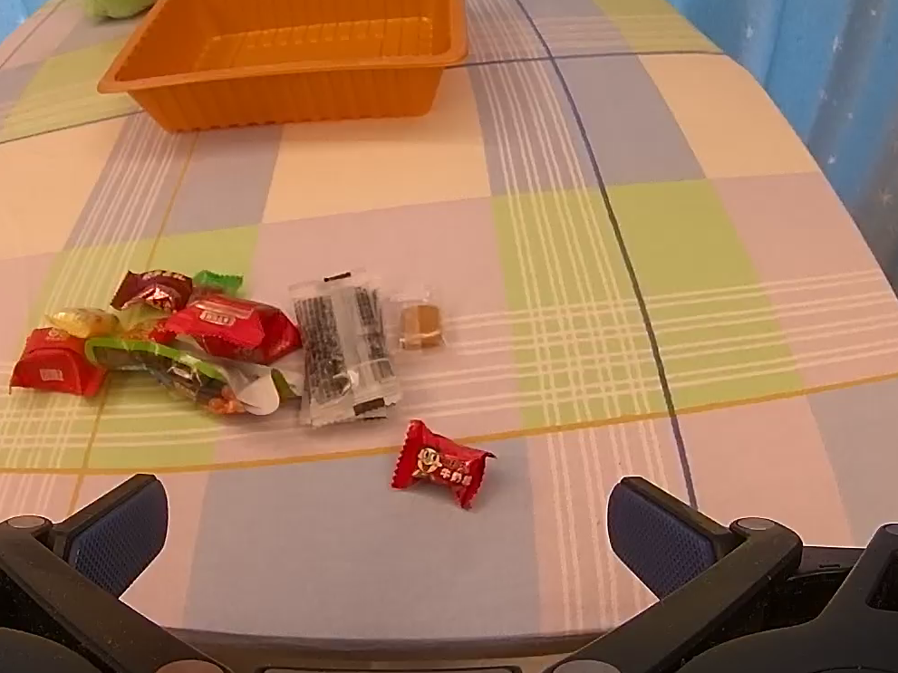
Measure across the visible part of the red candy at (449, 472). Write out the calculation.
Real span ≈ 3.7 cm
Endpoints: (400, 451), (479, 486)
Span in the image = sqrt((479 - 400)^2 + (486 - 451)^2) = 86 px
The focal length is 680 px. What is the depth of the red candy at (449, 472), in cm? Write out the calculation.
Distance = focal length * real span / span in the image = 680 * 3.7 / 86 = 29.3 cm
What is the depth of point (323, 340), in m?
0.327
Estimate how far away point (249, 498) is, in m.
0.298
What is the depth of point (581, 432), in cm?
30.1
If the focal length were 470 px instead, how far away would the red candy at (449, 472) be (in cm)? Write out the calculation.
Distance = focal length * real span / span in the image = 470 * 3.7 / 86 = 20.2 cm
